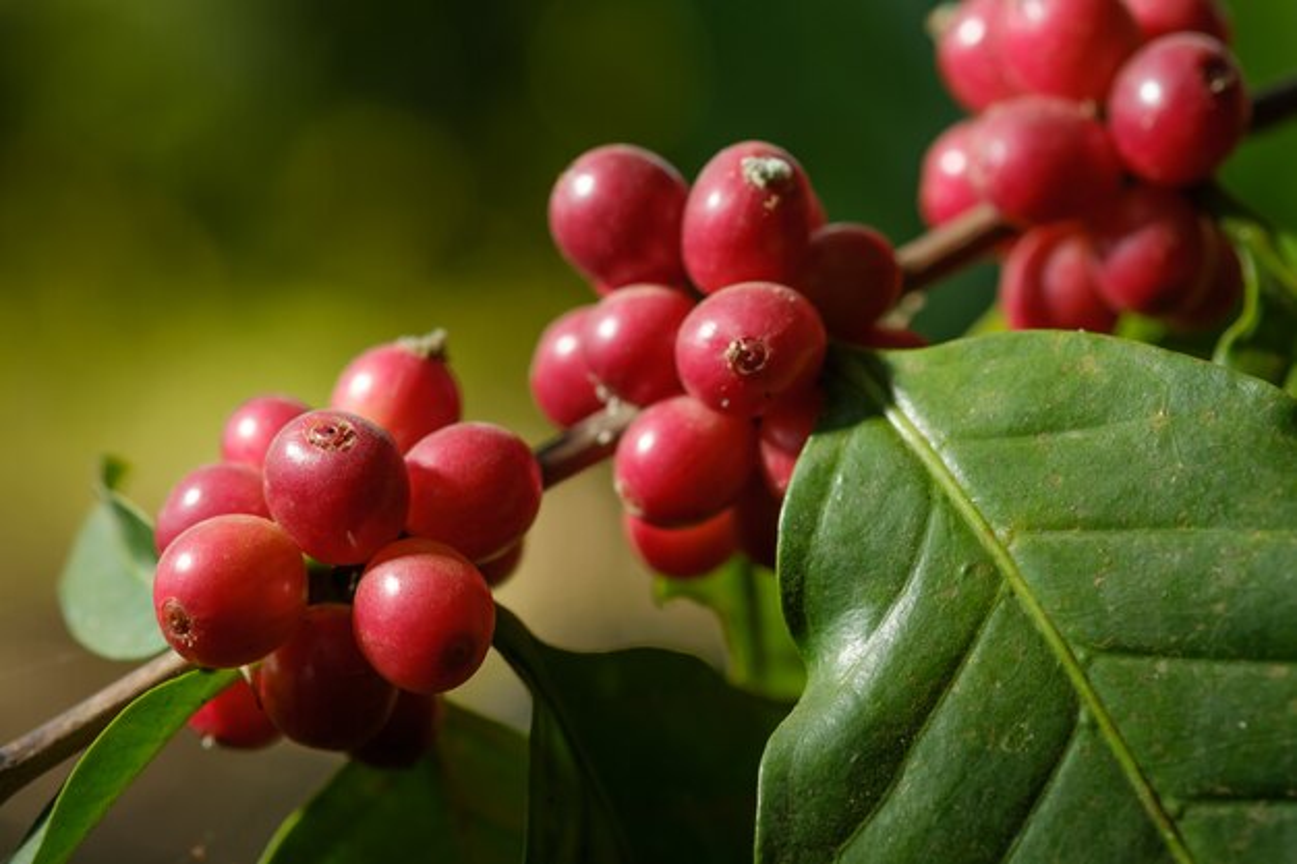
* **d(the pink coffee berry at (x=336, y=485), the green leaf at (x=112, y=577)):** 0.06 m
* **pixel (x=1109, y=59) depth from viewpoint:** 0.26 m
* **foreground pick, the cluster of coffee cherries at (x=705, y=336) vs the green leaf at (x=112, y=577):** The cluster of coffee cherries
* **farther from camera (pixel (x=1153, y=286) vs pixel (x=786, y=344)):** Pixel (x=1153, y=286)
